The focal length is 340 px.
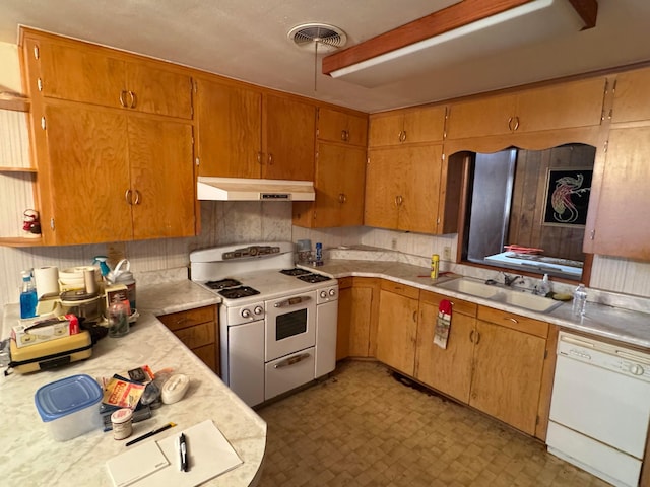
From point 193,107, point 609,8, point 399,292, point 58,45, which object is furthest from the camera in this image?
point 399,292

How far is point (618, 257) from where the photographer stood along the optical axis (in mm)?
2348

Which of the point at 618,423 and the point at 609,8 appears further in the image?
the point at 618,423

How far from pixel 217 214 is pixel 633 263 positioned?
10.1ft

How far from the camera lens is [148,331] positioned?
1.80m

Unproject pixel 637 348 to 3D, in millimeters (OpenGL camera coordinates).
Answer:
(1725, -581, -1880)

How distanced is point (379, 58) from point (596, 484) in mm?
2785

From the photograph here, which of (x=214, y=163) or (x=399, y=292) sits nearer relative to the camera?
(x=214, y=163)

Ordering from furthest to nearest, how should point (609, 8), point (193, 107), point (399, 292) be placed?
point (399, 292)
point (193, 107)
point (609, 8)

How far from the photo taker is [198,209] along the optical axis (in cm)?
248

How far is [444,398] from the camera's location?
9.31 feet

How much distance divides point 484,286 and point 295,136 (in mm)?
2081

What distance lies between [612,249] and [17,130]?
3701mm

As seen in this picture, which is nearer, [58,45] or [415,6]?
[415,6]

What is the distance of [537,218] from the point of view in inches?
111

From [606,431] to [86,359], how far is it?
9.24 ft

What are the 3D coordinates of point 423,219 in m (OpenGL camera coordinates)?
(0.91, 0.22, -3.16)

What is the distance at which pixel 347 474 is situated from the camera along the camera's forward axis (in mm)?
2062

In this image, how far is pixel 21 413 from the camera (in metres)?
1.16

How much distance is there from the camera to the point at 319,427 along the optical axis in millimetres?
2455

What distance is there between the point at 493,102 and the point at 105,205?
2829 millimetres

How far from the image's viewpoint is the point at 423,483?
79.2 inches

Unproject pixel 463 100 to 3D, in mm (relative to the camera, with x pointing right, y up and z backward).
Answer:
(1139, 1173, -2797)
